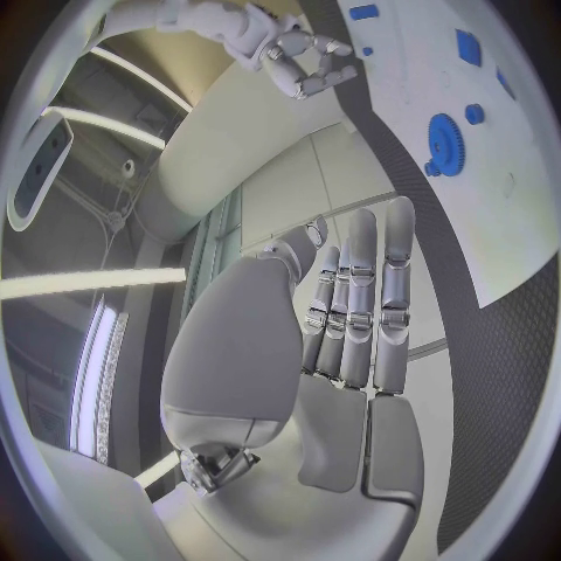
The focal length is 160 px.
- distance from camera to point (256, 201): 153.3 cm
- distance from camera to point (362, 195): 104.1 cm
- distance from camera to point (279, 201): 138.1 cm
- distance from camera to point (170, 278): 116.1 cm
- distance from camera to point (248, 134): 99.7 cm
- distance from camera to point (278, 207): 136.9 cm
